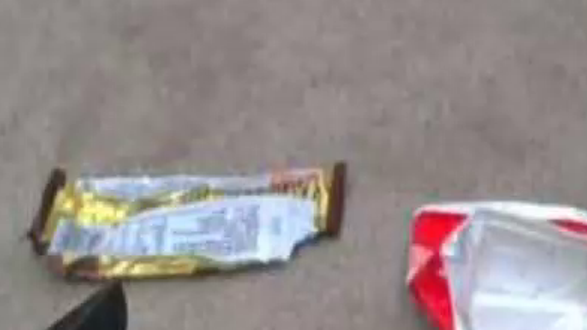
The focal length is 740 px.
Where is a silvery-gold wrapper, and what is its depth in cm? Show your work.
Location: (181, 224)
Endpoints: (31, 226), (340, 218)
Span in the image = sqrt((340 - 31)^2 + (226 - 218)^2) = 309 px
Physical span ≈ 20.2 cm
Distance = focal length * physical span / span in the image = 740 * 20.2 / 309 = 48.4 cm
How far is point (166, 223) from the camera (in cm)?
46.9
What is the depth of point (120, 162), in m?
0.520
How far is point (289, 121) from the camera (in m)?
0.524
